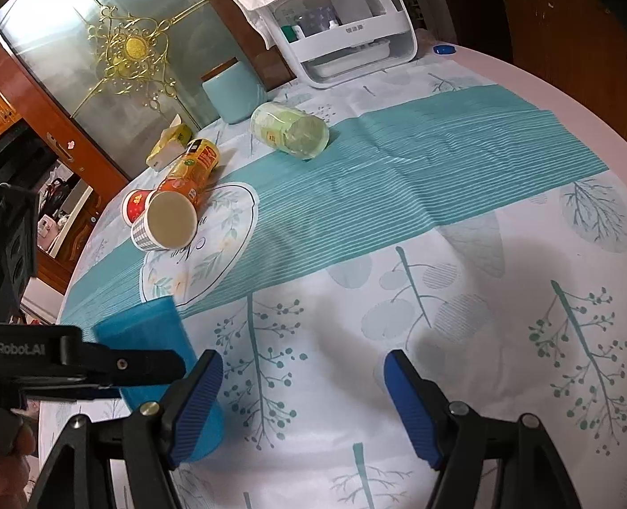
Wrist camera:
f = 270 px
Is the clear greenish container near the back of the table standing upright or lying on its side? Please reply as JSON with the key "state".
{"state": "lying on its side"}
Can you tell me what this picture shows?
A black gripper with dark blue pads reaches over a table with a plant-patterned cloth, where cups and containers are scattered in front of a decorated glass door.
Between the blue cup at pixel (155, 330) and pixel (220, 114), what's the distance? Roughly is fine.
approximately 54 centimeters
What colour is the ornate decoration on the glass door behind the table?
The ornate decoration is gold.
